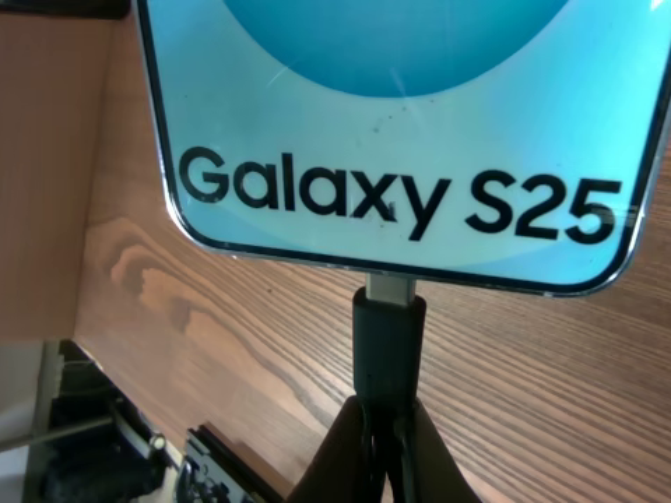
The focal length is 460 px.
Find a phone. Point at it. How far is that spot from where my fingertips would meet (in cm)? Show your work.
Where the fingertips would meet: pixel (383, 416), depth ≈ 9.5 cm
Phone: pixel (418, 139), depth ≈ 5.7 cm
Forward = object depth − fingertip depth = 5.7 − 9.5 = -3.8 cm
Right of the fingertips ≈ 0.5 cm
Down from the fingertips ≈ -4.9 cm
Distance = √(forward² + right² + down²) = √((-3.8)² + 0.5² + (-4.9)²) = 6.2 cm
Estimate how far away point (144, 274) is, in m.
0.597
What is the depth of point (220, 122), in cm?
6.2
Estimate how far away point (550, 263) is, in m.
0.061
